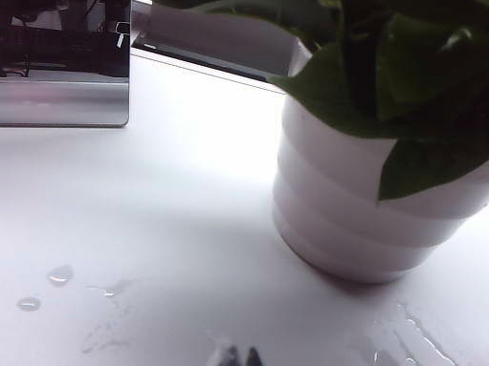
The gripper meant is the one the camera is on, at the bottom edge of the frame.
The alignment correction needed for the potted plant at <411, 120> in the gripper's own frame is 5.4 cm to the right and 2.7 cm up.
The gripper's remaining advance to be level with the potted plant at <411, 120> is 8.0 cm.
